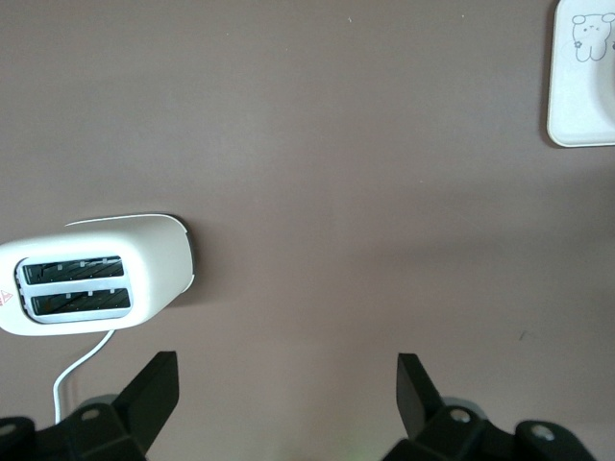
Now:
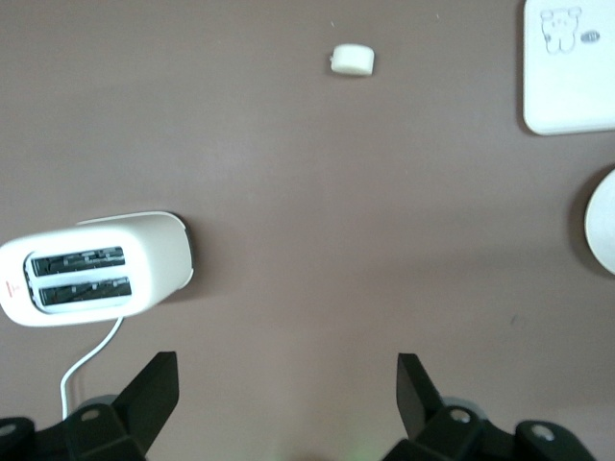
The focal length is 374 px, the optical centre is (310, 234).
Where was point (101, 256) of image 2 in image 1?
[97, 260]
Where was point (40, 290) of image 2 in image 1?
[33, 298]
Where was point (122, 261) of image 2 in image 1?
[120, 267]
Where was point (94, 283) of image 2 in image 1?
[90, 291]
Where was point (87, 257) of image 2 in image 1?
[83, 262]
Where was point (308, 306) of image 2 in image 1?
[313, 316]
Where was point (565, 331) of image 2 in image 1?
[575, 349]
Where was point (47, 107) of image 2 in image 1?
[40, 97]
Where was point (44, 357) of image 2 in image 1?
[36, 359]
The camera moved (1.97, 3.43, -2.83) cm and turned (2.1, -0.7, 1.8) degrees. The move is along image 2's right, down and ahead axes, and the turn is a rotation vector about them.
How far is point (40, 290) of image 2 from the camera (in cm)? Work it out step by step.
Same point in image 1: (33, 298)
Lens distortion: small
Without the rotation = (33, 298) rotated by (-2.1, 0.7, -1.8) degrees = (40, 320)
Disparity in y = 320 − 290 = 30 px
Pixels from centre = 320 − 234 = 86 px
Depth = (focal length × move down − pixels from centre × move ahead) ÷ disparity = (374 × 3.43 − 86 × (-2.83)) ÷ 30 = (1282.82 − (-243.38)) ÷ 30 = 1526.2 ÷ 30 = 50.9 cm
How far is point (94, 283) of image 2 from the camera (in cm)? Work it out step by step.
Same point in image 1: (90, 291)
Lens distortion: small
Without the rotation = (90, 291) rotated by (-2.1, 0.7, -1.8) degrees = (97, 311)
Disparity in y = 311 − 283 = 28 px
Pixels from centre = 311 − 234 = 77 px
Depth = (focal length × move down − pixels from centre × move ahead) ÷ disparity = (374 × 3.43 − 77 × (-2.83)) ÷ 28 = (1282.82 − (-217.91)) ÷ 28 = 1500.73 ÷ 28 = 53.6 cm
